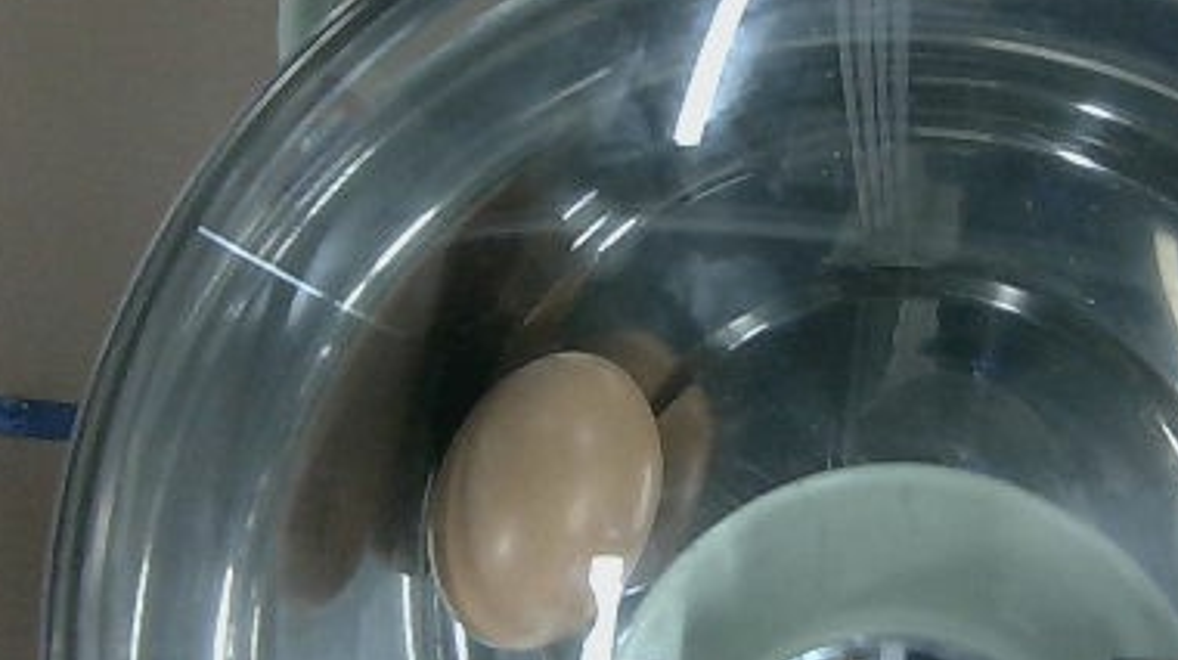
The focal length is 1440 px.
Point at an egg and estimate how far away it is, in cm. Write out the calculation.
Position in the image: (547, 488)
Opposite edges: (462, 621), (626, 376)
Span in the image = √((626 - 462)² + (621 - 376)²) = 295 px
True span ≈ 5.4 cm
Distance from the camera = focal length × true span / span in the image = 1440 × 5.4 / 295 = 26.4 cm
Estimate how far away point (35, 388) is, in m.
0.370
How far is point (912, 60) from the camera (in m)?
0.232
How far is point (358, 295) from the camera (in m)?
0.229
